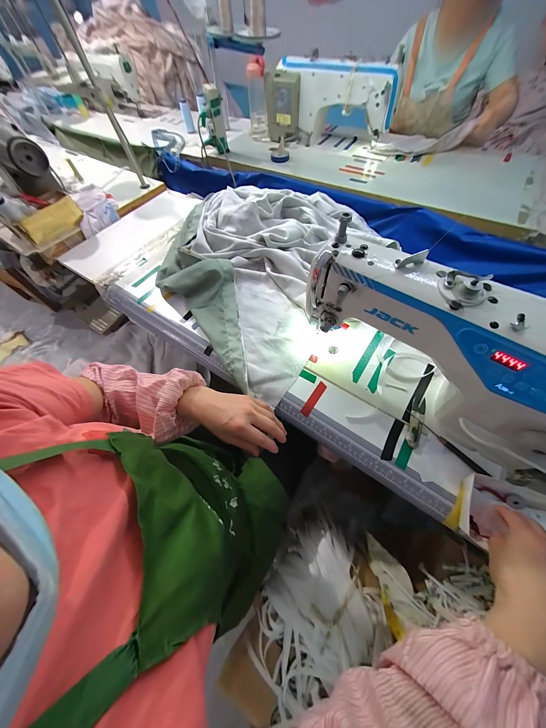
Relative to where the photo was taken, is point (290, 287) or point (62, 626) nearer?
point (62, 626)

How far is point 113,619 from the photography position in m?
0.163

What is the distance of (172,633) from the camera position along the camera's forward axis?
18.2cm

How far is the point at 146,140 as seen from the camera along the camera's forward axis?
1289 millimetres

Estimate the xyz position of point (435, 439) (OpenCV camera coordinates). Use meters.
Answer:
(0.286, 0.133, 0.405)

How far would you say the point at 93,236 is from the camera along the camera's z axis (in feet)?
2.471

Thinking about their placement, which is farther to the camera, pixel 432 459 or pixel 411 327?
pixel 432 459

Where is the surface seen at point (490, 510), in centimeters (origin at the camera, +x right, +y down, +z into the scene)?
(32.7, 22.0, 34.5)

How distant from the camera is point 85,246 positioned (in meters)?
0.744

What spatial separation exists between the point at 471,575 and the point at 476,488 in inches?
9.33

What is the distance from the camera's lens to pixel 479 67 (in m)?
0.942

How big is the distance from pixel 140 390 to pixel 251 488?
1.118 ft

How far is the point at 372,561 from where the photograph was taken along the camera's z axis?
543mm

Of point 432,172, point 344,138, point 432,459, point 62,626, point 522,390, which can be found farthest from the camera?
point 344,138

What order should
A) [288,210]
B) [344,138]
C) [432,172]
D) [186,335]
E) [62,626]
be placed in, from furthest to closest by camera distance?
[344,138]
[432,172]
[288,210]
[186,335]
[62,626]

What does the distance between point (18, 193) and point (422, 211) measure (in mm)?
1223

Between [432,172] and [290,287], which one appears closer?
[290,287]

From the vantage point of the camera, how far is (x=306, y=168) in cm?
92.3

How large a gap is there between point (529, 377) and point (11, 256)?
7.492 feet

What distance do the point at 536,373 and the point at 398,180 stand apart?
1.041m

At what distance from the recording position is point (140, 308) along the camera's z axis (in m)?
0.596

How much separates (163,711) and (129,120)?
2155 mm

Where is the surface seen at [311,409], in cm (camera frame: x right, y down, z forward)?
(7.4, 8.9, 44.3)
